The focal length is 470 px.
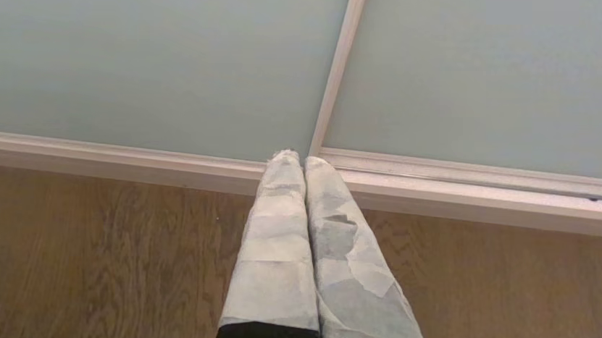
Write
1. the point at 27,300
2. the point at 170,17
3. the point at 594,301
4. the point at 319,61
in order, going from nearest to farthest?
the point at 170,17 < the point at 319,61 < the point at 27,300 < the point at 594,301

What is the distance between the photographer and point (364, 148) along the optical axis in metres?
0.702

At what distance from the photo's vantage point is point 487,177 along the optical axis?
0.709 metres

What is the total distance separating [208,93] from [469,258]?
1.595 ft

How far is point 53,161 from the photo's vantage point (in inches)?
28.45

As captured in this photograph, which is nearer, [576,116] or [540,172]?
[576,116]

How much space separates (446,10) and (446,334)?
0.462 m

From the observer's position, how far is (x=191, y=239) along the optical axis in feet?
2.370

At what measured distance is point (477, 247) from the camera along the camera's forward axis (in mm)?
780

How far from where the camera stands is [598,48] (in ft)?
1.712

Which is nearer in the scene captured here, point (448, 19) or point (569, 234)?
point (448, 19)

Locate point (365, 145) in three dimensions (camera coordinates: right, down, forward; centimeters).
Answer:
(9.2, -3.4, 69.6)

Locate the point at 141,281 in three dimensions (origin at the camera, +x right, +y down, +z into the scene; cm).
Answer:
(-24.1, 17.0, 68.0)

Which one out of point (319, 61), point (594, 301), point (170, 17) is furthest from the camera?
point (594, 301)

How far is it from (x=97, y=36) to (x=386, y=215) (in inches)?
20.05

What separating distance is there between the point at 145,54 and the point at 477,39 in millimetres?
370

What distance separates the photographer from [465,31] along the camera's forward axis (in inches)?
20.45

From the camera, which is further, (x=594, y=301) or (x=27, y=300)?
(x=594, y=301)

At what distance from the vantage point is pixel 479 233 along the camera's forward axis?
79.2cm

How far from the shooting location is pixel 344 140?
69.3cm

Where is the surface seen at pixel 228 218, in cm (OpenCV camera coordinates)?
(-11.8, 8.0, 74.7)

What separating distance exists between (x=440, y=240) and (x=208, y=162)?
395 mm

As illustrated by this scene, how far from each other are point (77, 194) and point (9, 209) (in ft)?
0.353
